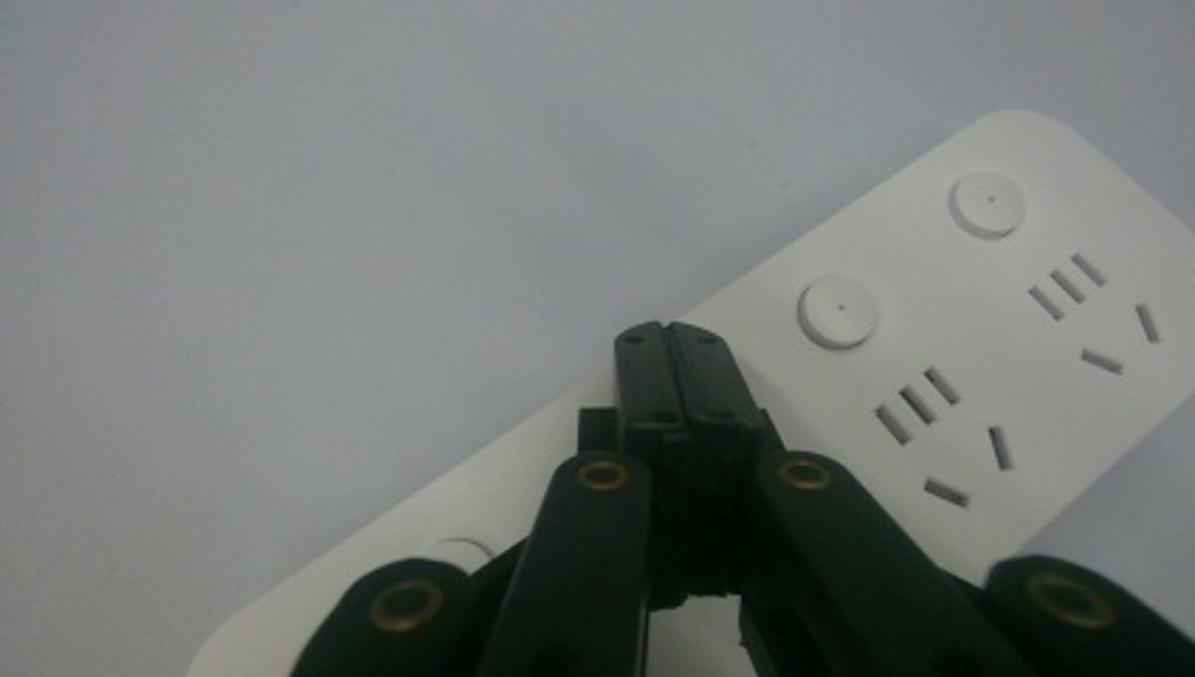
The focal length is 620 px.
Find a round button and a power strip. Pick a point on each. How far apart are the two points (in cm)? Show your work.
Round button: at (835, 308), depth: about 11.5 cm
Power strip: at (959, 334), depth: about 11.5 cm
Offset across the image: about 2.4 cm
Depth offset = 11.5 - 11.5 = 0.0 cm
Total distance = sqrt(offset across the image^2 + depth offset^2) = sqrt(2.4^2 + 0.0^2) = 2.4 cm
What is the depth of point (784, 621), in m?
0.061
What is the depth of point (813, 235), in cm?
12.2
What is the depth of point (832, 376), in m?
0.112
